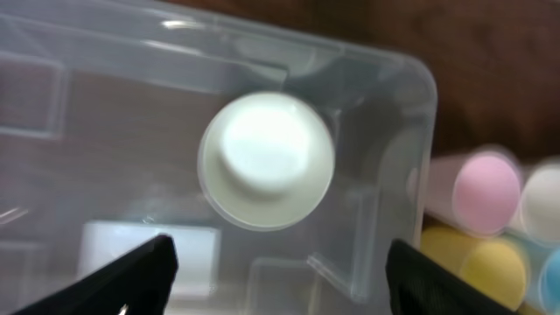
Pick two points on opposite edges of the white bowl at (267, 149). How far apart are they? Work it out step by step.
Real size ≈ 12.0 cm
Edge pixels: (202, 140), (329, 182)
Apparent size = √((329 − 202)² + (182 − 140)²) = 134 px
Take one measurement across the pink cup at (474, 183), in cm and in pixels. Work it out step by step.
Real size ≈ 7.6 cm
Edge pixels: (474, 154), (474, 234)
Apparent size = 234 − 154 = 80 px
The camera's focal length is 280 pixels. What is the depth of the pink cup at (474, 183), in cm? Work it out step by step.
Distance from the camera = focal length × real size ÷ apparent size = 280 × 7.6 ÷ 80 = 26.6 cm
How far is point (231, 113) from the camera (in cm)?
25.3
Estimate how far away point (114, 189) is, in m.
0.279
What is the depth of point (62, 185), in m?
0.271
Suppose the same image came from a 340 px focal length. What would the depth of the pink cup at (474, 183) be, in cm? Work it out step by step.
Distance from the camera = focal length × real size ÷ apparent size = 340 × 7.6 ÷ 80 = 32.3 cm
